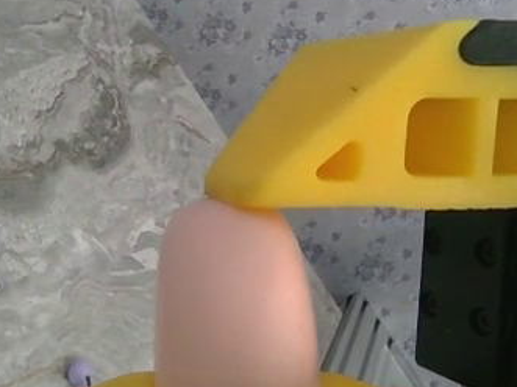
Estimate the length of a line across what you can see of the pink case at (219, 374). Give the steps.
True size ≈ 1.9 cm
Edge pixels: (156, 374), (319, 374)
Size in pixels = 319 - 156 = 163 px
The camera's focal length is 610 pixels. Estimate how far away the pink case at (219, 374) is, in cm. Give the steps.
Distance from the camera = focal length × true size / size in pixels = 610 × 1.9 / 163 = 7.1 cm
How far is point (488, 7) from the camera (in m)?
0.623
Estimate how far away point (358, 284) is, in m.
0.775
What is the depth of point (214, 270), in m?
0.072
